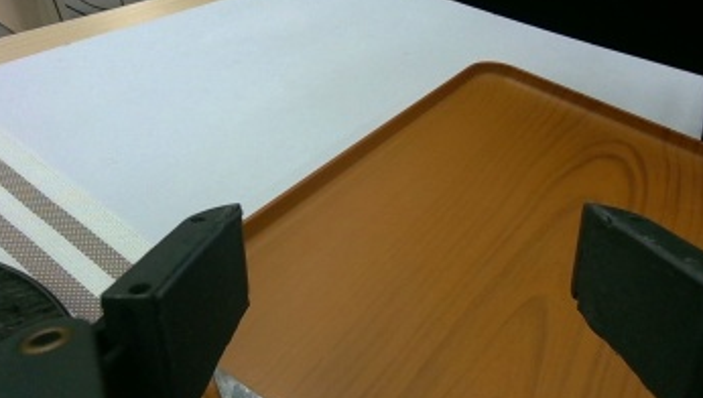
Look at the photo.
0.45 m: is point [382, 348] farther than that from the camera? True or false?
False

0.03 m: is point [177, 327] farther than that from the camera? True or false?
True

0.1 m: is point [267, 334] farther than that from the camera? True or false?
True

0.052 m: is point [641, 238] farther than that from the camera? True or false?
True

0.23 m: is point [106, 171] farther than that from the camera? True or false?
True

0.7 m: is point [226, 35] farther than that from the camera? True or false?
False

